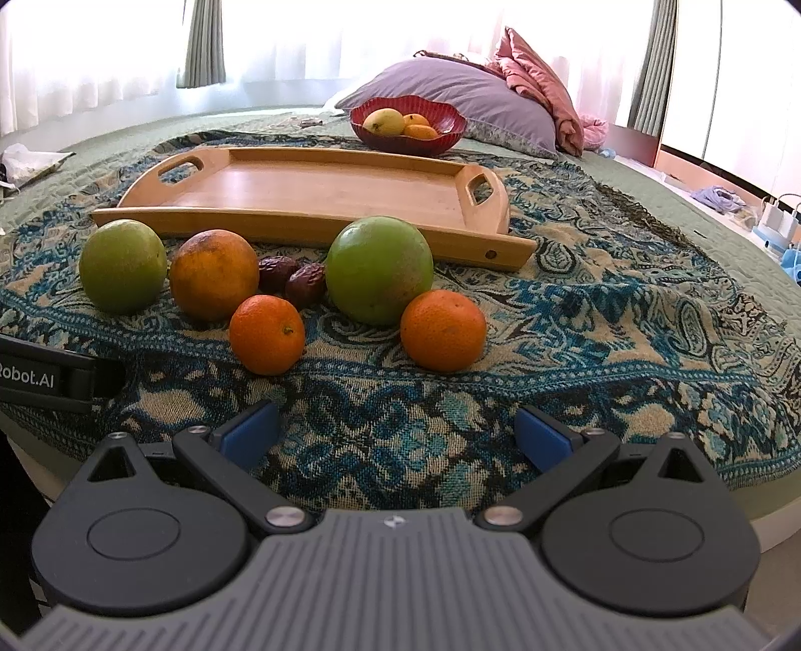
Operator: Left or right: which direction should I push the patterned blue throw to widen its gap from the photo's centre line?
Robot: Right.
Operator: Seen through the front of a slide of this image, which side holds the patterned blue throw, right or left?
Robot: Right.
